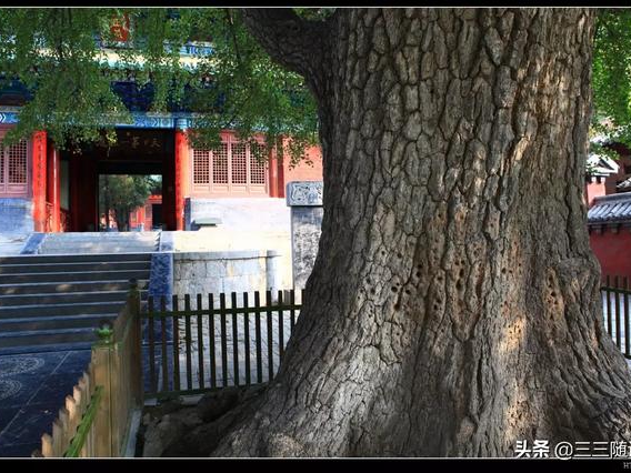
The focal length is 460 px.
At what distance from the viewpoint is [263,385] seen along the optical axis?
10.5 ft

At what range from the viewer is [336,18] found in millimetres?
2634

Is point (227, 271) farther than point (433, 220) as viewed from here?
Yes

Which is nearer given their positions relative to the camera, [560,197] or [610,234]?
[560,197]

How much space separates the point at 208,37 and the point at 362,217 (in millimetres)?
5073

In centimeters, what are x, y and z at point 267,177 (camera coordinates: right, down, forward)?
(-143, -176, 1346)

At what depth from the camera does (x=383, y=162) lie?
89.9 inches

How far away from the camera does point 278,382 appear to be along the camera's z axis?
248 cm

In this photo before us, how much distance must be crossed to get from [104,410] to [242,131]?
4.62m

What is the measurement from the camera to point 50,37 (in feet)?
16.5

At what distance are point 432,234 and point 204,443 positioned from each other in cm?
174

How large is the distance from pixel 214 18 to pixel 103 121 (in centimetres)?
240

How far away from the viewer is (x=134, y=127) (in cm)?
1287

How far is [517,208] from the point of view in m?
2.31

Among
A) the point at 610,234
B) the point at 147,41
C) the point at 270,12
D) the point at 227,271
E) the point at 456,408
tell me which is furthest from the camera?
the point at 610,234

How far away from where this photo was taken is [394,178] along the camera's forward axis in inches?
89.2

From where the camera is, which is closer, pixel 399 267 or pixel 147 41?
pixel 399 267

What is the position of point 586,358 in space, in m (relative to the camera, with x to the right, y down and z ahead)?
(1.40, 0.63, 2.39)

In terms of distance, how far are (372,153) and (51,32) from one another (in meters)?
4.64

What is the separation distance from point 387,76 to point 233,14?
385cm

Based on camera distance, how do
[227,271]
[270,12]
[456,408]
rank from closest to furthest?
[456,408], [270,12], [227,271]

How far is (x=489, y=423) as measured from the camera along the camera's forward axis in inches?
86.6

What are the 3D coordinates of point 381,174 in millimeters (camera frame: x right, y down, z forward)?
(330, -308, 2288)
